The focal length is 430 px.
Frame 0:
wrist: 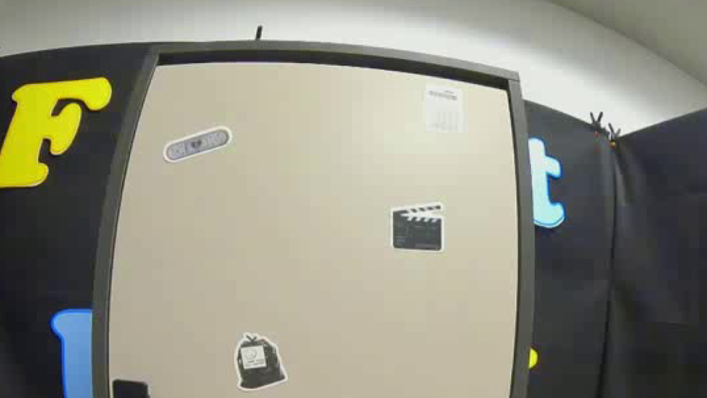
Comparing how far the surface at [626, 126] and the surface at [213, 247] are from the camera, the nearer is the surface at [213, 247].
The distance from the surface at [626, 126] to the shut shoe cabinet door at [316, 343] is 154 centimetres.
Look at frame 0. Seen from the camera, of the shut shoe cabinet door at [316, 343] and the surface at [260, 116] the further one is the surface at [260, 116].
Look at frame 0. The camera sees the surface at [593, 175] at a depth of 120 centimetres.
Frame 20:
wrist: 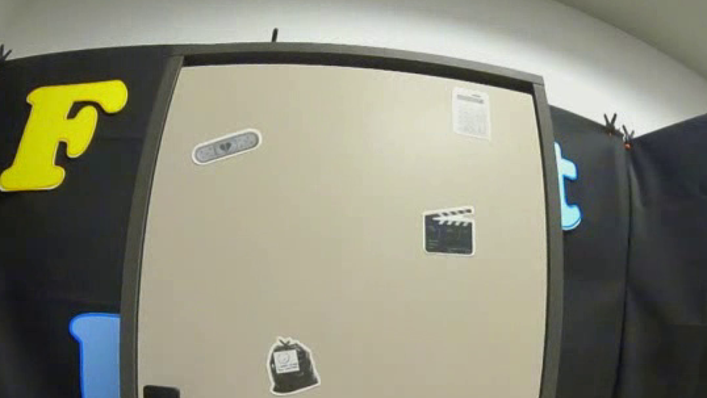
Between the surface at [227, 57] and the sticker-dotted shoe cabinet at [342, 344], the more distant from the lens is the surface at [227, 57].
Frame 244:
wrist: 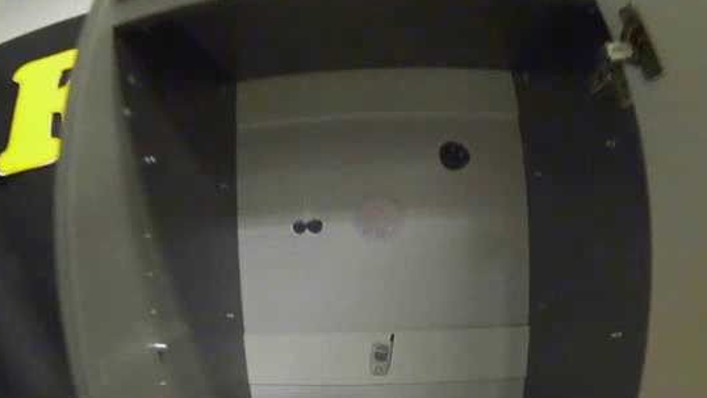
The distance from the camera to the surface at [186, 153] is 40 centimetres.
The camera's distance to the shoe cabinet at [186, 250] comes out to 38 centimetres.
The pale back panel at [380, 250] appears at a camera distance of 50 centimetres.
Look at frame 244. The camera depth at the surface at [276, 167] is 52 centimetres.
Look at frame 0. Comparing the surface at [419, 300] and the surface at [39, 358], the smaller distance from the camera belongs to the surface at [419, 300].
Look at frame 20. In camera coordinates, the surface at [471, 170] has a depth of 39 centimetres.
